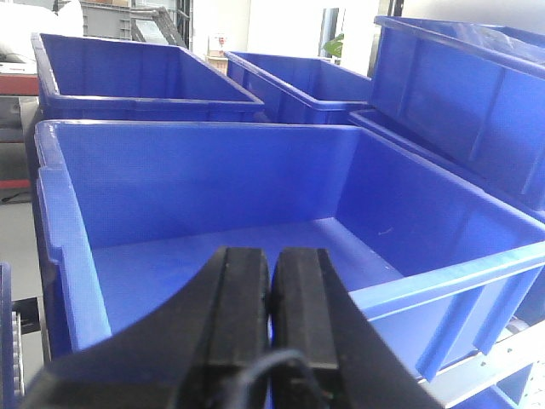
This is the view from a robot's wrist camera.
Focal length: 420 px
Q1. Which lies at a shorter distance from the camera: point column 55, row 126 or point column 437, row 81?
A1. point column 55, row 126

Q2. Which lies at a shorter distance from the camera: point column 233, row 126 or point column 307, row 72?
A2. point column 233, row 126

Q3. Which lies at a shorter distance from the camera: point column 429, row 66 or point column 340, row 368?
A3. point column 340, row 368

